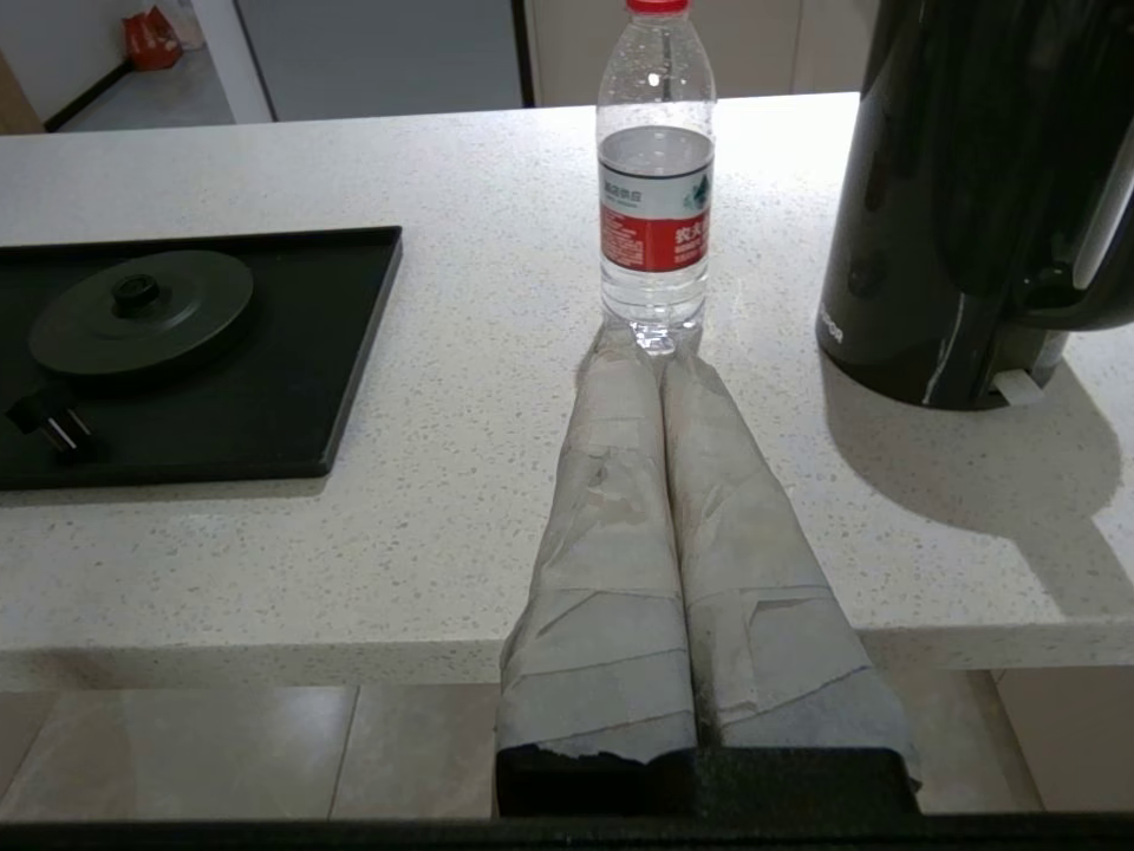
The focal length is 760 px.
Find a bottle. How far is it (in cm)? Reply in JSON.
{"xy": [659, 78], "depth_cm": 35.6}
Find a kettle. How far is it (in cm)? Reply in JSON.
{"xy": [1057, 116], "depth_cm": 29.8}
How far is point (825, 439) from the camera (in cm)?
40.0
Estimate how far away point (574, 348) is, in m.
0.465
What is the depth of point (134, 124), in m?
3.042
